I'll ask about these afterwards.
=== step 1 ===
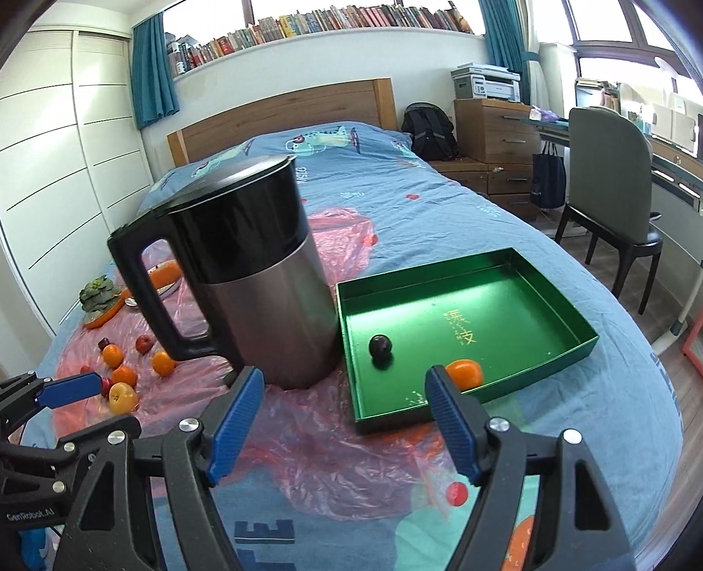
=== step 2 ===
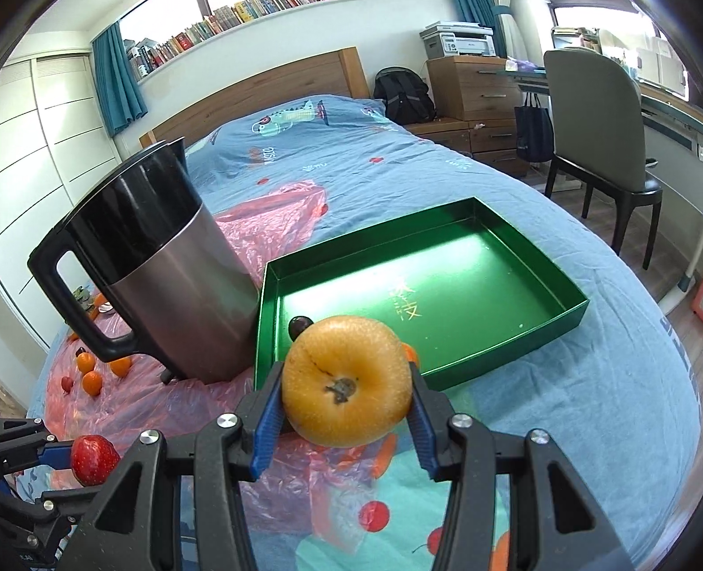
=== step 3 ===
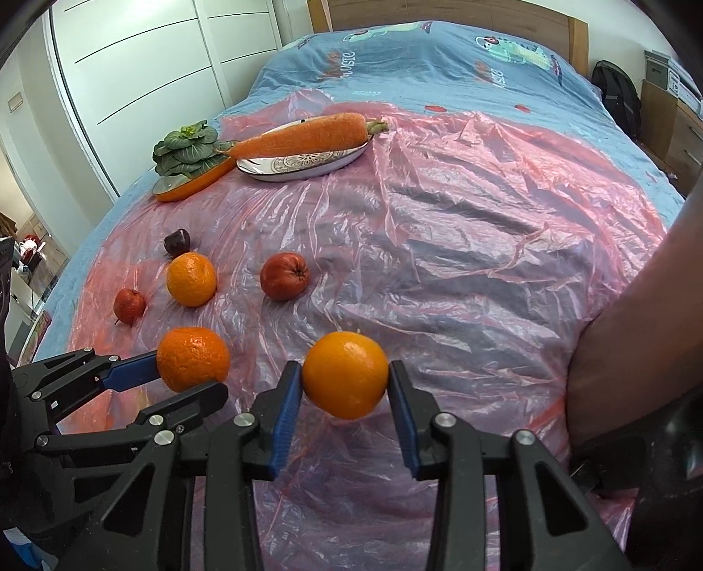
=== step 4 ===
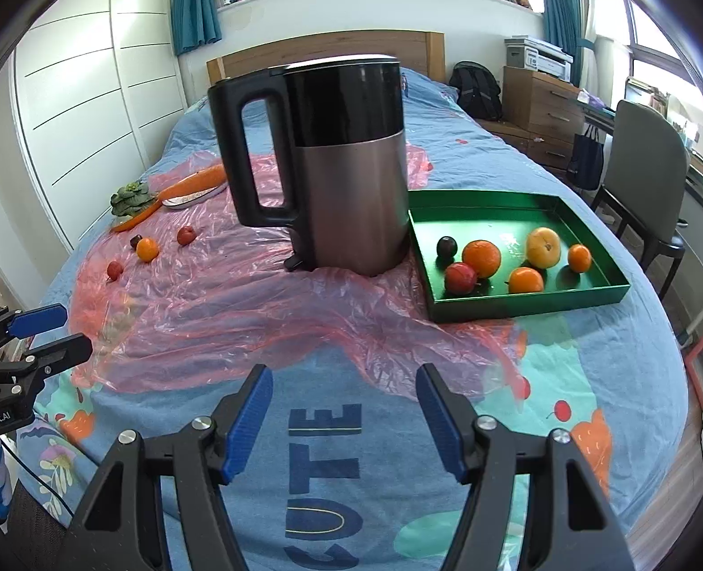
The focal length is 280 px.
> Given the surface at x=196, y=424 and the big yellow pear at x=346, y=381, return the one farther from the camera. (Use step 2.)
The surface at x=196, y=424
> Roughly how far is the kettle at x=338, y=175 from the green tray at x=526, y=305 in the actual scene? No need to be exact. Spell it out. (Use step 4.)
Twenty-three centimetres
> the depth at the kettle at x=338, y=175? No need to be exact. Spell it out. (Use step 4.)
Twenty-three centimetres
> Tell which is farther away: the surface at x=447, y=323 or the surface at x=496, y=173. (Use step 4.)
The surface at x=496, y=173
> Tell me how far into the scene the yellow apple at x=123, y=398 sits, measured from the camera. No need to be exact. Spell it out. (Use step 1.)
Twenty-seven centimetres
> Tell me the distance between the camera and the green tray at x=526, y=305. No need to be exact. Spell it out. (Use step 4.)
Twenty-four centimetres
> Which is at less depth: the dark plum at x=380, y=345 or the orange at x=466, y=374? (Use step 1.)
The orange
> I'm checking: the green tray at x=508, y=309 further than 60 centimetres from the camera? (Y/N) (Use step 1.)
N
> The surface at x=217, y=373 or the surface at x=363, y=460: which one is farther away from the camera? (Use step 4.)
The surface at x=217, y=373
